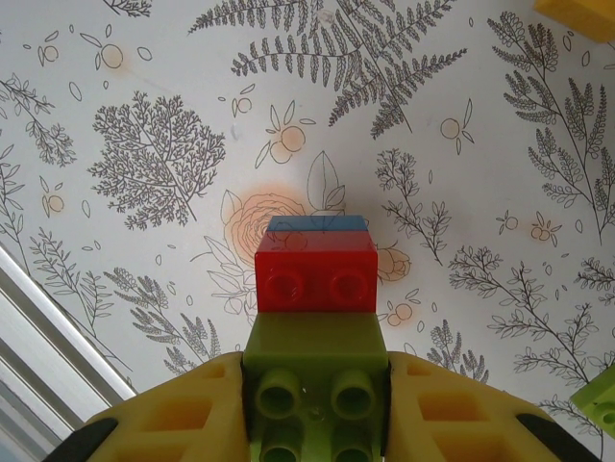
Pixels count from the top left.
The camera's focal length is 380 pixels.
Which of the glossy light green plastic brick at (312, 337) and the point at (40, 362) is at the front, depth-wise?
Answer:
the glossy light green plastic brick at (312, 337)
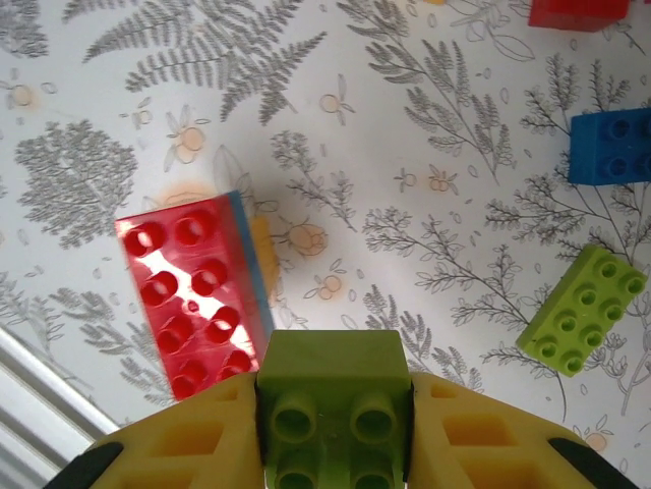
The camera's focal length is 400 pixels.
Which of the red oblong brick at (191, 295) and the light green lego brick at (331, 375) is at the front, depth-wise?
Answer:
the light green lego brick
